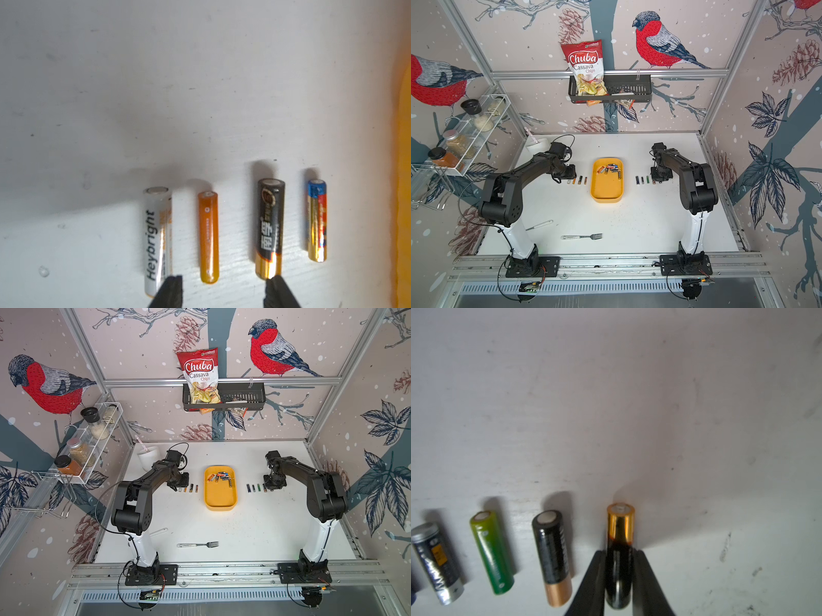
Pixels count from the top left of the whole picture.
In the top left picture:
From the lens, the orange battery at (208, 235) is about 0.126 m away.
